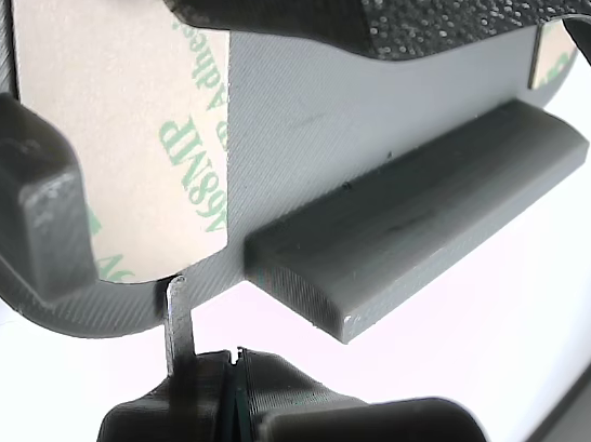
<question>Pixel <525, 279> nearer to the lens than the printed tape liner at <123, 118>?</question>
<answer>no</answer>
<question>Depth-wise, how much farther is pixel <539, 172> than pixel <367, 52>?</question>
<answer>79 mm</answer>
<question>Report the depth value at pixel <77, 283>.</question>
<answer>65 mm</answer>
<question>Does pixel <532, 155> fall at a range of less than 110 mm from the camera?</question>
<answer>no</answer>
<question>What depth does the camera see pixel <496, 174> at?</question>
<answer>141 mm</answer>
<question>How far is the printed tape liner at <123, 118> from pixel <77, 283>?</question>
<answer>28 mm</answer>
<question>What distance is there between pixel <496, 174> and pixel <557, 58>?</question>
<answer>57 mm</answer>
